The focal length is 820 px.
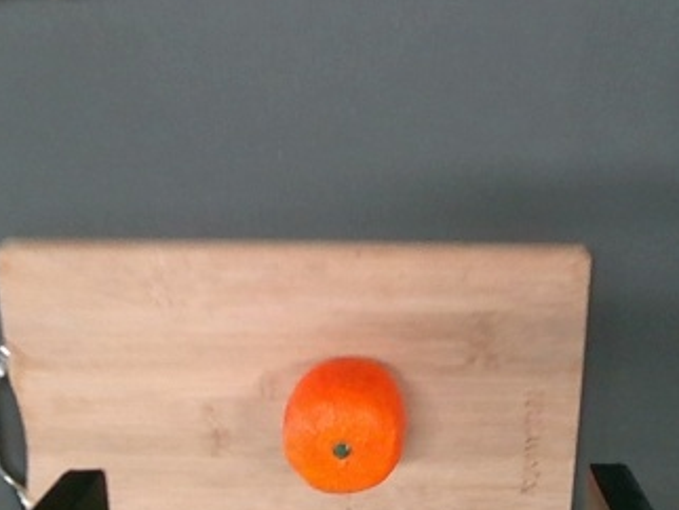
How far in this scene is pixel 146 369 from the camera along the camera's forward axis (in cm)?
48.4

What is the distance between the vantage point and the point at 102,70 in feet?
1.453

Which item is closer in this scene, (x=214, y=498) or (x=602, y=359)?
(x=602, y=359)

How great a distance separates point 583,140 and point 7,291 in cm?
33.1

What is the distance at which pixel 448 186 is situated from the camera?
45.0cm

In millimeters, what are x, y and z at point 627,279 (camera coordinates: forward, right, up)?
(460, 166, -14)

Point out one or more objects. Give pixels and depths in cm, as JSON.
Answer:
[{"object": "orange", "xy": [344, 424], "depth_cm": 42.3}]

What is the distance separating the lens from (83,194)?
1.524 ft

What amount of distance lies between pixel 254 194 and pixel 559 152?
6.72 inches

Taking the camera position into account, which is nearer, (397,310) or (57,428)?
(397,310)

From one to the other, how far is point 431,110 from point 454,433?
0.188 m

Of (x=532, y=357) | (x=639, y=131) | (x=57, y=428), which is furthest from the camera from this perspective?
(x=57, y=428)

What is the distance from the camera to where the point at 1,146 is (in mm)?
460

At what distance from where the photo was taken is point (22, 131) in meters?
0.456

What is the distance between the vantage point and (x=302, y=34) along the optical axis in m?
0.430

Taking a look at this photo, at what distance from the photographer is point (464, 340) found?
0.462 m

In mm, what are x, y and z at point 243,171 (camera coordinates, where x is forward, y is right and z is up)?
(455, -52, 46)

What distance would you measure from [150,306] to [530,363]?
217mm
